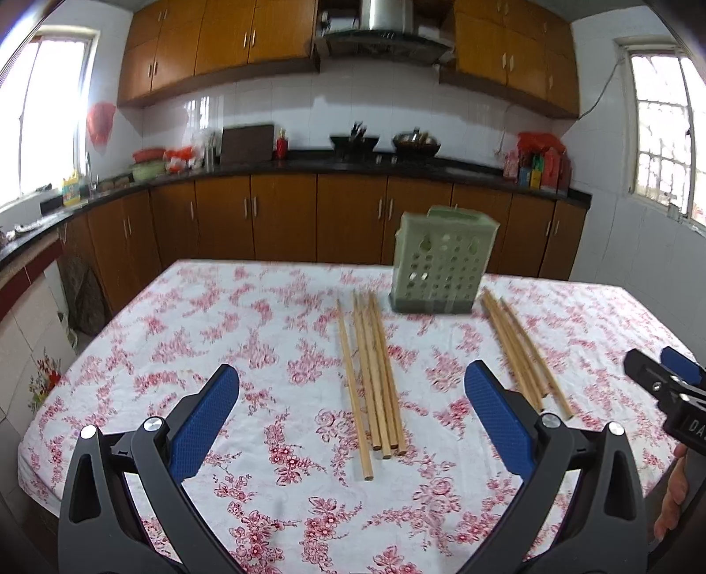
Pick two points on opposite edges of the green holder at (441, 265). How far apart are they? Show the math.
Actual size ≈ 15.7 cm
Opposite edges: (437, 314), (450, 207)
Size in pixels = sqrt((450 - 437)^2 + (314 - 207)^2) = 108 px
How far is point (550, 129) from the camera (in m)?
1.612
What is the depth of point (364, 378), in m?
0.271
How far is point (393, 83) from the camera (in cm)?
156.4
